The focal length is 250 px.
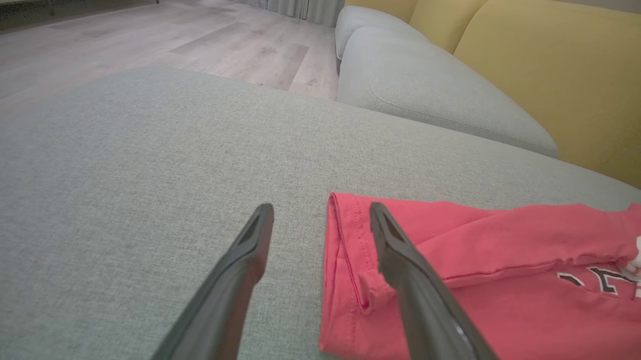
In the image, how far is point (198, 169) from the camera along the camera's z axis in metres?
0.204

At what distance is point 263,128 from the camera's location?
27.0 cm

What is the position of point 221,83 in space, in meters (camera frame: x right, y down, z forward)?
(-0.145, -0.158, 0.356)

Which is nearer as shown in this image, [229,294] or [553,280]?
[229,294]

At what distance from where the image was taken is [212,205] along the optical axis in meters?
0.180

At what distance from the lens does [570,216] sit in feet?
0.684

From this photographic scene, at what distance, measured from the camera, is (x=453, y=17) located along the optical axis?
1426mm

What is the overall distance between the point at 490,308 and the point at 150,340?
0.665 feet

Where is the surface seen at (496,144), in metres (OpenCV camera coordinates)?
(0.289, -0.077, 0.397)

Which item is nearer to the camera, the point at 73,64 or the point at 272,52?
the point at 73,64

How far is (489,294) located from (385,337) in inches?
3.45

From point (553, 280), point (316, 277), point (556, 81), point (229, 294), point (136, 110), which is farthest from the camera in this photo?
point (556, 81)

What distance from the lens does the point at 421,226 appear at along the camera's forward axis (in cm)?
18.6

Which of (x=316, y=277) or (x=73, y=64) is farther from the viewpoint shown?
(x=73, y=64)

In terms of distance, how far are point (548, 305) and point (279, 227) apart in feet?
0.655

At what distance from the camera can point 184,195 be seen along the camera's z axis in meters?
0.182

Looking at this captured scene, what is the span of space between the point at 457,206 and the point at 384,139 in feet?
0.425

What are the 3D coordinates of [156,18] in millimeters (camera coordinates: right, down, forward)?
(-1227, -1296, 1775)

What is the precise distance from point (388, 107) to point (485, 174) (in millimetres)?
322

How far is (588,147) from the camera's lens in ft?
1.959

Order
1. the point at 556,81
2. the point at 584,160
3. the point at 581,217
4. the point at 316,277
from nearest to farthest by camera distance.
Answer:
the point at 316,277, the point at 581,217, the point at 584,160, the point at 556,81

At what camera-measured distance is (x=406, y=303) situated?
0.073 m
